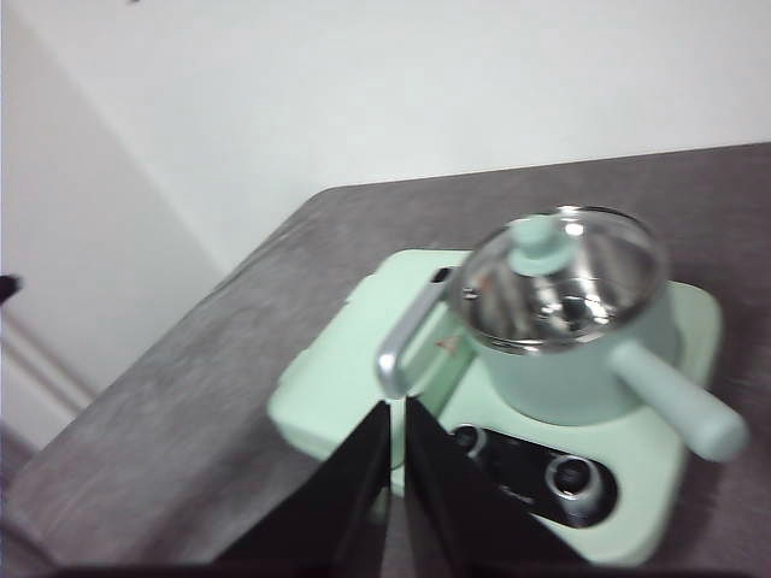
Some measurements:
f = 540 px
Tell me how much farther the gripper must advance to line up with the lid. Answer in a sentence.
The gripper's remaining advance to be level with the lid is 270 mm.
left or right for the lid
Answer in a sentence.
For alignment with the lid, the direction of travel is right.
